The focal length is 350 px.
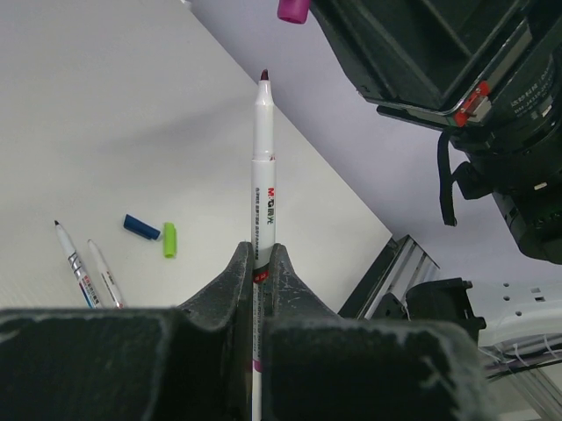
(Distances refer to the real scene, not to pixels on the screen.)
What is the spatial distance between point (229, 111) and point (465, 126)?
48.1 centimetres

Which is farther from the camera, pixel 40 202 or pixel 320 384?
pixel 40 202

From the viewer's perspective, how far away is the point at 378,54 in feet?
0.462

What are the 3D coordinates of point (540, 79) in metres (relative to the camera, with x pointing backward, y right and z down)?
(-0.165, 0.126, -0.065)

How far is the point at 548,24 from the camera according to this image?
0.487 feet

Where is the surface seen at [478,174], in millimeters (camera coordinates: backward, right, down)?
(-242, 141, -28)

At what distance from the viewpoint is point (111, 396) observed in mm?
30

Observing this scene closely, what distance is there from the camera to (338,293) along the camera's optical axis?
1.666 feet

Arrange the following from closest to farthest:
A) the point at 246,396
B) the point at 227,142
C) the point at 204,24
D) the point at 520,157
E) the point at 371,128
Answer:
the point at 246,396 < the point at 520,157 < the point at 227,142 < the point at 371,128 < the point at 204,24

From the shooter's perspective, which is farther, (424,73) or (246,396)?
(424,73)

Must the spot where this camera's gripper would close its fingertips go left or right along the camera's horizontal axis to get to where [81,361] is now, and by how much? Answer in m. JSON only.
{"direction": "left", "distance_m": 0.020}

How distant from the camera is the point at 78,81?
0.458m

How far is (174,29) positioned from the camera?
66.9cm

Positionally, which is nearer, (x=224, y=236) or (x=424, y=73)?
(x=424, y=73)

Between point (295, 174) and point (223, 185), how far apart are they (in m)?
0.164

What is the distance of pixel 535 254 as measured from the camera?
249 mm

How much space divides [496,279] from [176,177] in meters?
0.614

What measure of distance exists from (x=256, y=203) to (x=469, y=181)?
196 mm

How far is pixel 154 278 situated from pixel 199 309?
0.308 m

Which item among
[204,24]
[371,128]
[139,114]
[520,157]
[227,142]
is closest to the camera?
[520,157]

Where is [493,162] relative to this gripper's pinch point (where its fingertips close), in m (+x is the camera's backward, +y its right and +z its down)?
(-0.064, 0.133, -0.050)

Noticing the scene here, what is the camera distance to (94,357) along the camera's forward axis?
1.25 inches

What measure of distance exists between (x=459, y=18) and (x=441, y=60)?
1.9 centimetres

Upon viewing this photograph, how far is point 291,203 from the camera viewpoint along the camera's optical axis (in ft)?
1.851

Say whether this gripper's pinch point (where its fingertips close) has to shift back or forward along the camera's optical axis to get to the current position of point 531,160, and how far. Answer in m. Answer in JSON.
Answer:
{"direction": "forward", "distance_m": 0.054}

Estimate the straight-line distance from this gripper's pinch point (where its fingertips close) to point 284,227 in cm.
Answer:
37.3

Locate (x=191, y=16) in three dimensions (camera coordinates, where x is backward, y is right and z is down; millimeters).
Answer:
(-738, -191, -427)
